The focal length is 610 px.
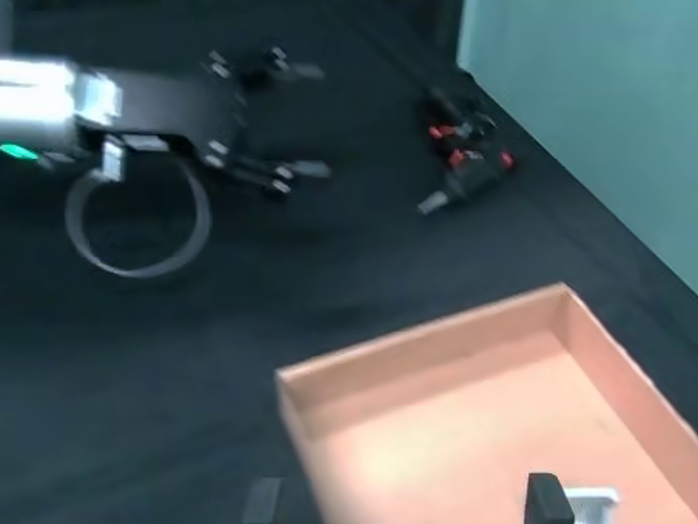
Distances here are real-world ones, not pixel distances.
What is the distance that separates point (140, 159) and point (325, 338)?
0.236 meters

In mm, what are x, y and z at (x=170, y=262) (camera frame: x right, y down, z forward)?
(-126, 1, 429)

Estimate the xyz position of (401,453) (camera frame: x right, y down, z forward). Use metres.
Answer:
(0.030, 0.111, 0.347)

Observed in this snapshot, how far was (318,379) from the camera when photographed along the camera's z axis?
34.7 centimetres

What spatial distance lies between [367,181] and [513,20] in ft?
2.041

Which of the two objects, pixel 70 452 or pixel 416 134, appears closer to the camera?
pixel 70 452

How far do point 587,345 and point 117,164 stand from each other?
1.022ft

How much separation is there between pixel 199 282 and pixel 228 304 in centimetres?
2.9

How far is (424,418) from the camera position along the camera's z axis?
1.196 ft

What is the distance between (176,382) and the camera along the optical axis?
370mm

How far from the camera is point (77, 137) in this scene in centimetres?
35.6

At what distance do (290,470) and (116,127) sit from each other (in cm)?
22.1

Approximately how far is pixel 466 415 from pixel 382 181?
230mm

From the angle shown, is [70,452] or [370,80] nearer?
[70,452]

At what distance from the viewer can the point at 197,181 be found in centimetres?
40.6

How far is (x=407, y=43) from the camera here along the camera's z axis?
2.288 feet

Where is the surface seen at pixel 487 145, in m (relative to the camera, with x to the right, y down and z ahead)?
(0.116, -0.097, 0.510)

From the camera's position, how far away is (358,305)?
42.5 centimetres

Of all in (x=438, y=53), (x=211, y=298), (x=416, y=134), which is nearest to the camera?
(x=211, y=298)

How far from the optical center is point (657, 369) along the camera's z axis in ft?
1.325

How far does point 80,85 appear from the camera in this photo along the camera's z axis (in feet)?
1.160

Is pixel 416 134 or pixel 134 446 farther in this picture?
pixel 416 134

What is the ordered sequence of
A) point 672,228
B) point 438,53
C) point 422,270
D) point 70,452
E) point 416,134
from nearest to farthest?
point 70,452, point 422,270, point 416,134, point 438,53, point 672,228
